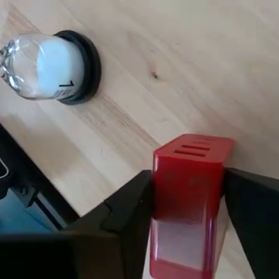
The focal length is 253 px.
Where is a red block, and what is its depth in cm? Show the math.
Position in the image: (187, 197)
Edges: (154, 204), (219, 211)
Apparent size = sqrt((219 - 154)**2 + (211 - 204)**2) = 65 px
True size ~ 2.4 cm
Distance = focal length * true size / apparent size = 253 * 2.4 / 65 = 9.3 cm
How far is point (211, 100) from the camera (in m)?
0.128
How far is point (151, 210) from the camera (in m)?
0.096
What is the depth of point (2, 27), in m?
0.189
